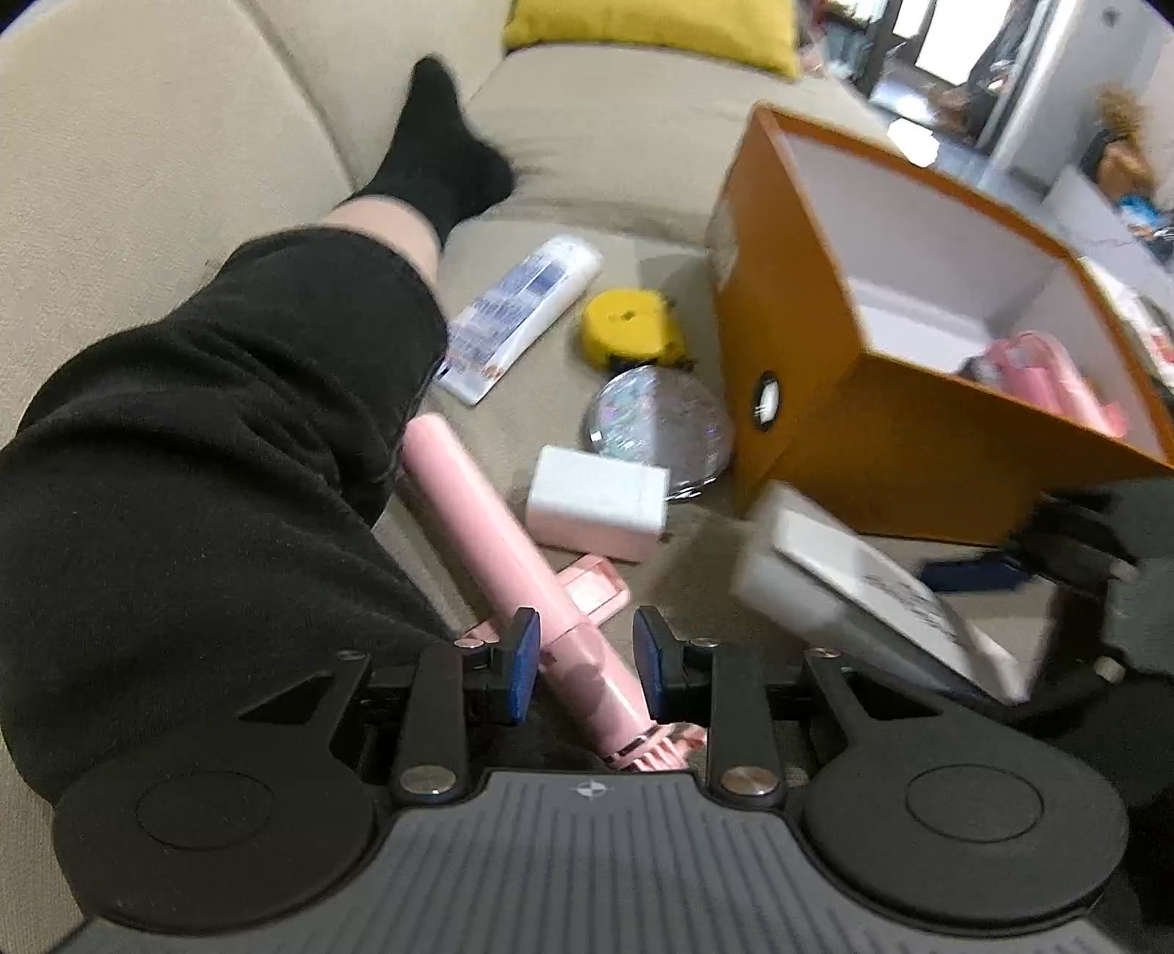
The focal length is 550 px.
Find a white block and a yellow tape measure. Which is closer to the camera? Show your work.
White block: pixel (599, 500), depth: about 20.4 cm
Yellow tape measure: pixel (630, 326), depth: about 26.6 cm
Compare the depths: 20.4 < 26.6
Closer: white block
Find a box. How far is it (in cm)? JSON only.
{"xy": [821, 382], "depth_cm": 16.9}
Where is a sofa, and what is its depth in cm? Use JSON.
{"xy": [587, 147], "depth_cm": 39.1}
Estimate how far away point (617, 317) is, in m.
0.268
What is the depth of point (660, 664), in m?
0.105
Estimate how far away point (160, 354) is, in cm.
11.9
